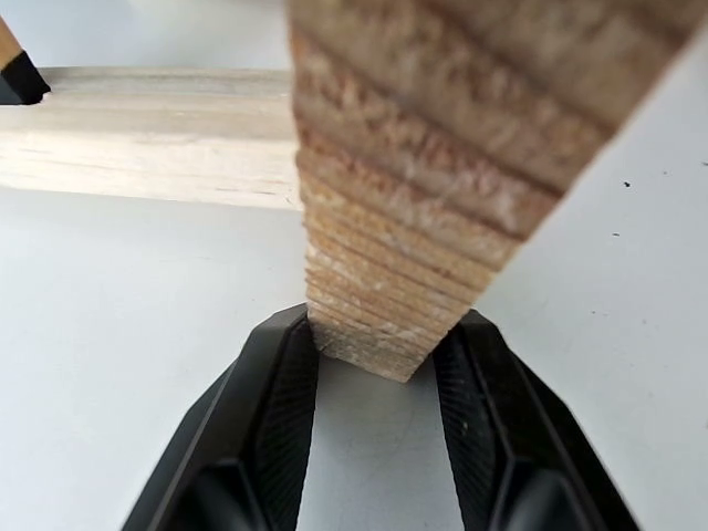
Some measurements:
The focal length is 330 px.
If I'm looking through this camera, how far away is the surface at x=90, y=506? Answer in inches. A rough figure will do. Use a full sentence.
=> From the viewpoint of this photo, the surface at x=90, y=506 is 3 inches away.
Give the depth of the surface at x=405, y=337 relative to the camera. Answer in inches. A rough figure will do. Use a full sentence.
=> From the viewpoint of this photo, the surface at x=405, y=337 is 3 inches away.
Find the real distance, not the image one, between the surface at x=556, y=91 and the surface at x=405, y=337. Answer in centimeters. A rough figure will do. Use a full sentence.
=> Taking depth into account, the surface at x=556, y=91 and the surface at x=405, y=337 are 5 centimeters apart.
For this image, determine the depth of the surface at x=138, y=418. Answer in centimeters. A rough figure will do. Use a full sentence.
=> The surface at x=138, y=418 sits 9 centimeters from the camera.
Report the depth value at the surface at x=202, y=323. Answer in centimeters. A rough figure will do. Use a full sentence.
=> In this image, the depth of the surface at x=202, y=323 is roughly 10 centimeters.
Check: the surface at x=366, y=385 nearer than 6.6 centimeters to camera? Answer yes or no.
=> no
